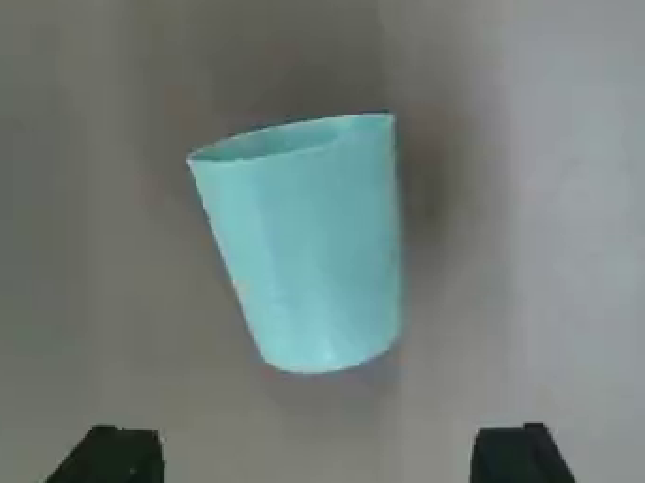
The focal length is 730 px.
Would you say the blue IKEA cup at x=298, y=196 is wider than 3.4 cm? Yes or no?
yes

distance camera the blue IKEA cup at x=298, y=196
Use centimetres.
23.4 cm

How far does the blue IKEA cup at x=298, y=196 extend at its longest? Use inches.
3.6 in

